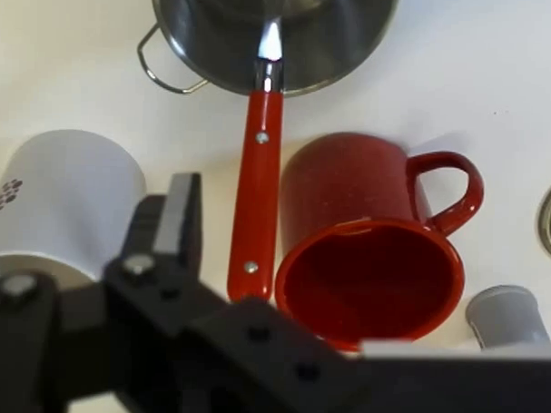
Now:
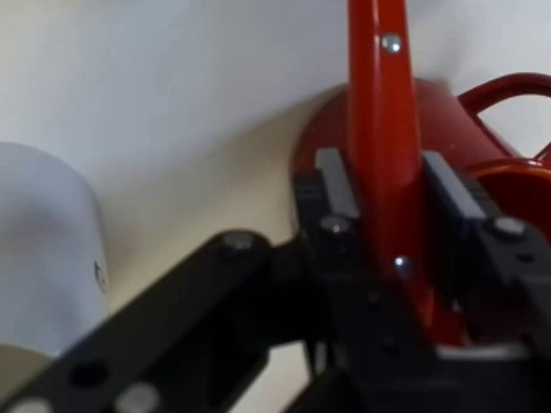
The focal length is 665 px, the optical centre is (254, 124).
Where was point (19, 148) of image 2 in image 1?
[98, 136]
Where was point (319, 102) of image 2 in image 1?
[303, 144]
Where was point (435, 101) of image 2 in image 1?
[385, 160]
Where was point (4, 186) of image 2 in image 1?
[82, 163]
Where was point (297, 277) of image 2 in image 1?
on the gripper
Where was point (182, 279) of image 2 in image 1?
on the gripper
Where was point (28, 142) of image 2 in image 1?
[104, 133]
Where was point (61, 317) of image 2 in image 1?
[98, 255]
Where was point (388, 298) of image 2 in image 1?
on the gripper
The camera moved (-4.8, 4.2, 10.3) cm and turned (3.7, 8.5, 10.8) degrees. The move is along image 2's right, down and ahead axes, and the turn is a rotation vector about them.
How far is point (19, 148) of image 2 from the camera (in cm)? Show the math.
Same point in image 1: (98, 136)
Lens distortion: small
With the camera's turn undone = (98, 136) rotated by (-3.7, -8.5, -10.8) degrees = (-2, 221)
Shift in y = 221 - 148 = 73 px
Pixels from centre = 221 - 124 = 97 px
Depth = (focal length * move down - pixels from centre * move ahead) / shift = (665 * 4.2 - 97 * 10.3) / 73 = (2793 - 999.1) / 73 = 1793.9 / 73 = 24.6 cm
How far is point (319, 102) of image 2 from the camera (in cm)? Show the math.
Same point in image 1: (303, 144)
Lens distortion: small
With the camera's turn undone = (303, 144) rotated by (-3.7, -8.5, -10.8) degrees = (212, 187)
Shift in x = 212 - 319 = -107 px
Pixels from centre = 212 - 254 = -42 px
Depth = (focal length * move right - pixels from centre * move ahead) / shift = (665 * (-4.8) - (-42) * 10.3) / (-107) = (-3192 - (-432.6)) / (-107) = -2759.4 / (-107) = 25.8 cm
